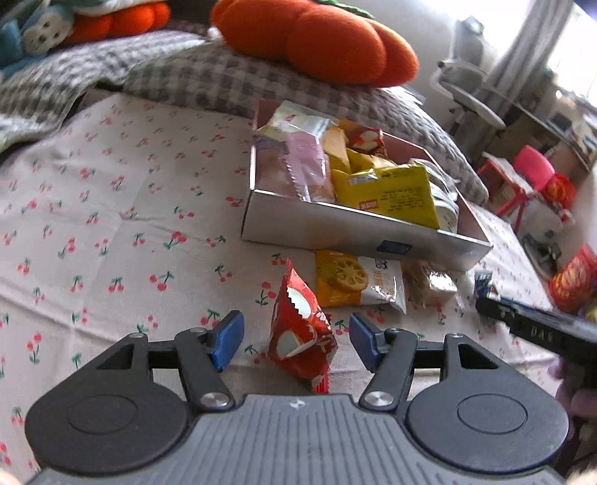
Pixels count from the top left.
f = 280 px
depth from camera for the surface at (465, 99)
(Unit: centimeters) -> 127.1
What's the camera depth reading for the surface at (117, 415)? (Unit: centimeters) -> 4.6
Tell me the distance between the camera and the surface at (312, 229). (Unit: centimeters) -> 19.9
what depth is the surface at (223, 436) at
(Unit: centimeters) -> 4.7
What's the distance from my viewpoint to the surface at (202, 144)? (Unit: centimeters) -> 27.3
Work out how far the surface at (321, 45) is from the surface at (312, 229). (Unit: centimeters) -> 26.3
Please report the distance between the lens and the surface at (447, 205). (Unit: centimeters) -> 24.0
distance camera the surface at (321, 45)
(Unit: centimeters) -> 28.1
